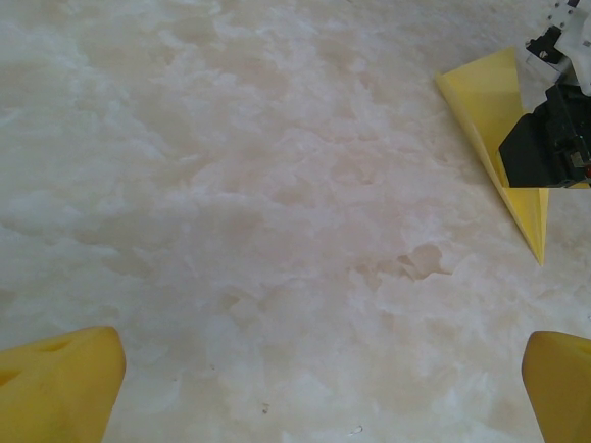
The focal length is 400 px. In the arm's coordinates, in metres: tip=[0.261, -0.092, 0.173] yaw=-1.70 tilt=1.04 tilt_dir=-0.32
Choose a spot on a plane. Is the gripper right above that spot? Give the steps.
Plane: pixel (500, 129)
Going straight down, the gripper lands at: (231, 406)
Error right in the picture ~ 0.208 m
Error up in the picture ~ 0.231 m
Picture right, in the arm's axes = (cos(yaw), sin(yaw)) = (cos(-1.70), sin(-1.70)) = (-0.129, -0.992)
Picture up, in the arm's axes = (-sin(yaw), cos(yaw)) = (0.992, -0.129)
Move = error right * picture right + error up * picture up = 0.208 * (-0.129, -0.992) + 0.231 * (0.992, -0.129) = (0.202, -0.236) m
Target = tip + move = (0.261, -0.092) + (0.202, -0.236) = (0.463, -0.328) m
Length of the move = sqrt(0.202**2 + (-0.236)**2) = 0.311 m
Lined up (within 0.02 m)? 0.311 >= 0.02, so no
